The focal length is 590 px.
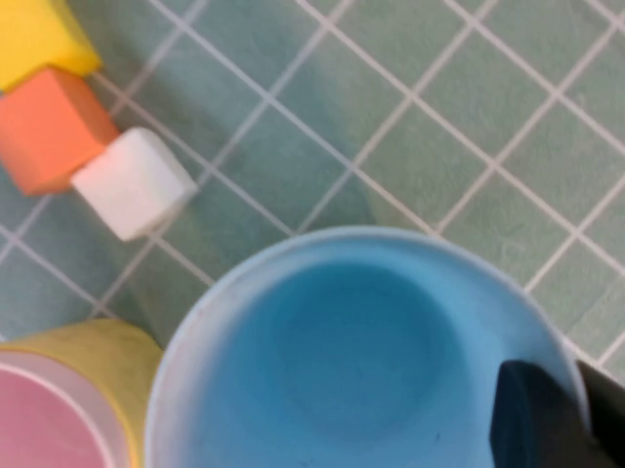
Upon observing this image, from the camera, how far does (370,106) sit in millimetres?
260

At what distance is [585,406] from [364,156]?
179 millimetres

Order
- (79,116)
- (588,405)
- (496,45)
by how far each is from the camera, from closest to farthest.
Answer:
(588,405)
(79,116)
(496,45)

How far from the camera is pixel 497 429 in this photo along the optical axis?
11.4 centimetres

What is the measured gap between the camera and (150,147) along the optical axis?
0.23m

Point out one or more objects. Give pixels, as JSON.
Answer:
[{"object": "blue cup", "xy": [342, 362]}]

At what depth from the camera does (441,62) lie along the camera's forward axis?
25.7 centimetres

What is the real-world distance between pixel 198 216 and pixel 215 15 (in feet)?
0.28

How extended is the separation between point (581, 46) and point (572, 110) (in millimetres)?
28

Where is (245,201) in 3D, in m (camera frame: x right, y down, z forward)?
(-0.027, -0.018, 0.263)

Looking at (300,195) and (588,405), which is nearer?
(588,405)

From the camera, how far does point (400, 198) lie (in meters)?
0.26

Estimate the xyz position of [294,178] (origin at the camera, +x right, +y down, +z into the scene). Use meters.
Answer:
(-0.005, -0.028, 0.262)

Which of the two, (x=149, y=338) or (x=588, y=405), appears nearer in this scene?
(x=588, y=405)

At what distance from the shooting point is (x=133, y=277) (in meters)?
0.27

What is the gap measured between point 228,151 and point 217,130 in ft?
0.03

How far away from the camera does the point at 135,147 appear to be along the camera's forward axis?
0.23 metres

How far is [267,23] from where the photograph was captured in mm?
254
